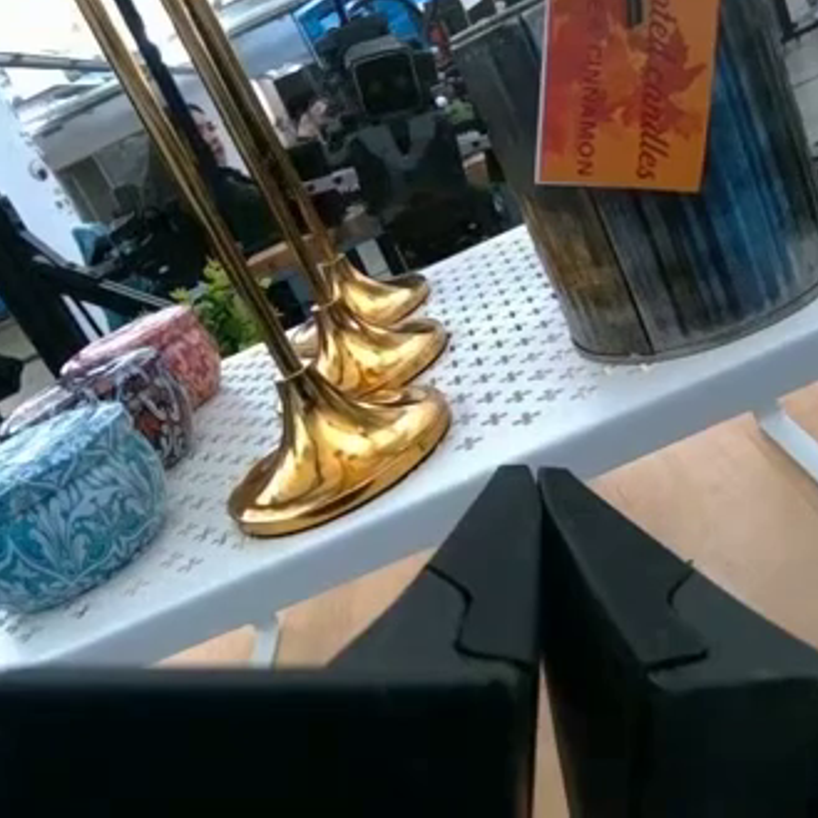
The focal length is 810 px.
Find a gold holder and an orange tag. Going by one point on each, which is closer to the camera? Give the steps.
Gold holder: pixel (354, 441), depth ~ 21.0 cm
Orange tag: pixel (625, 98), depth ~ 16.3 cm
Depths: 16.3 < 21.0
Closer: orange tag
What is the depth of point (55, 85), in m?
4.899
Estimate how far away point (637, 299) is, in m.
0.196
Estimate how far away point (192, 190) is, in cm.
20.2
